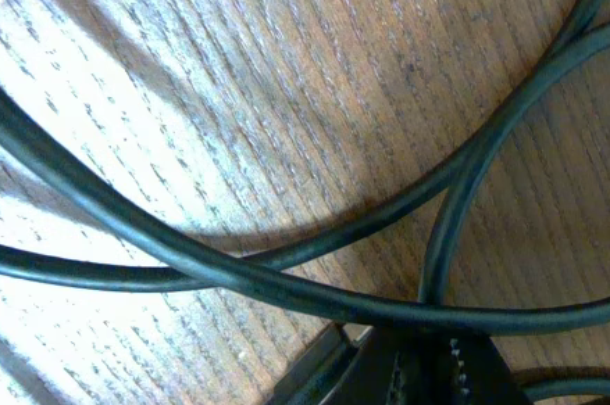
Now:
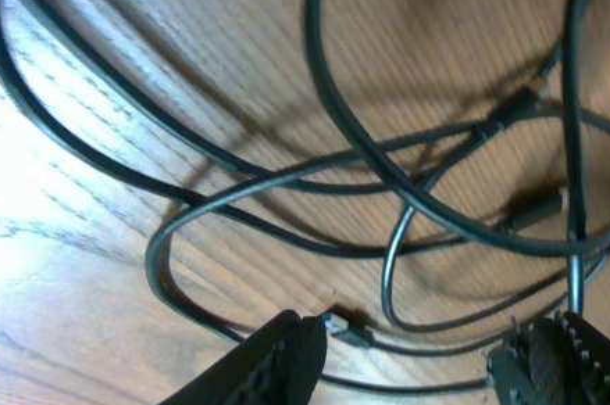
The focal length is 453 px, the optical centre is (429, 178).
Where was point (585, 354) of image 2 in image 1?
on the gripper
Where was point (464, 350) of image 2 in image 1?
out of view
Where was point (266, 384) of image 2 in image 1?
on the gripper
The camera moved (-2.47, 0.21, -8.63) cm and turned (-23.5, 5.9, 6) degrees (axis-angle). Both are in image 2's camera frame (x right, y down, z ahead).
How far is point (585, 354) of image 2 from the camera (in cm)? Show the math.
Same point in image 1: it moves with the camera, so can't triangulate
Depth: about 7.6 cm
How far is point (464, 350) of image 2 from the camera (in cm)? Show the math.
Same point in image 1: out of view, so can't triangulate
Depth: about 29.9 cm
